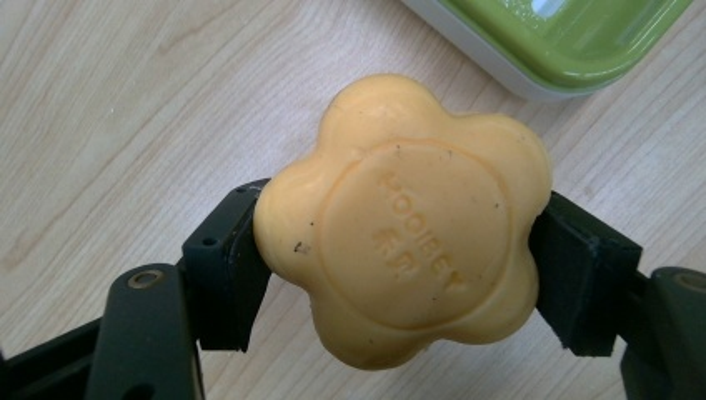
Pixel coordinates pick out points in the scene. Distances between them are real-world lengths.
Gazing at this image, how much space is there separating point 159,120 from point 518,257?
14.0cm

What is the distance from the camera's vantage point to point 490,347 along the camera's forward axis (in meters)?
0.154

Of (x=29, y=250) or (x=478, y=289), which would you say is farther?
(x=29, y=250)

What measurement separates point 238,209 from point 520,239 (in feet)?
0.202

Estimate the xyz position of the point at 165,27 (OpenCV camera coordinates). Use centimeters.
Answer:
(-7.3, -6.7, 14.0)

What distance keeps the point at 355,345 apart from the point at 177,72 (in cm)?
12.8

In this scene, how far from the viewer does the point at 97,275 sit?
0.511 feet

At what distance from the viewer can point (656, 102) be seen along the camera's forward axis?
0.453 feet

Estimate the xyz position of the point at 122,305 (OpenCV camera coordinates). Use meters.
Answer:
(-0.040, 0.018, 0.062)

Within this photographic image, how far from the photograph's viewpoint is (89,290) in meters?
0.157

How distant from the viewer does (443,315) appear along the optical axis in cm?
7.0

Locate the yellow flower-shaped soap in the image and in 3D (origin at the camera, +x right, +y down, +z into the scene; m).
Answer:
[402,219], at (0.009, 0.003, 0.065)

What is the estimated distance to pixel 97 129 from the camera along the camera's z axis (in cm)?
14.7

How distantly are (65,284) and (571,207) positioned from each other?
0.195 metres

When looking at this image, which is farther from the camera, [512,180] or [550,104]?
[550,104]

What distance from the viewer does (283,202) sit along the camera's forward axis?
0.070 m

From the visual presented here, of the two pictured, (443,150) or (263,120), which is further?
(263,120)

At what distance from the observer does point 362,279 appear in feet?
0.221
